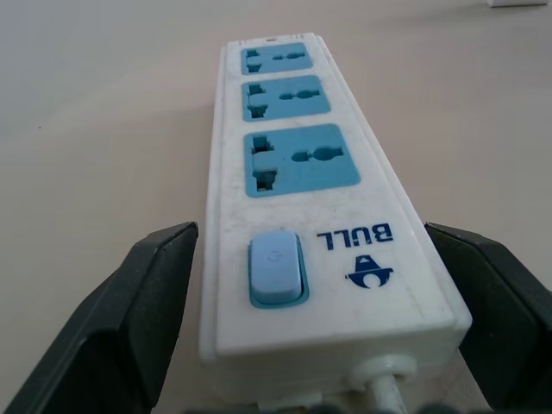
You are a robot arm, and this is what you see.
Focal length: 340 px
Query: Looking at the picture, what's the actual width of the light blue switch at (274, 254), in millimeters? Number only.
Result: 11
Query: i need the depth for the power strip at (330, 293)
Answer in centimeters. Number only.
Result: 7.2
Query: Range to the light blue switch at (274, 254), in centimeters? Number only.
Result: 7.6
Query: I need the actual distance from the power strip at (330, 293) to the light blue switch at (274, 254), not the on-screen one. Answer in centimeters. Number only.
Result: 1.5
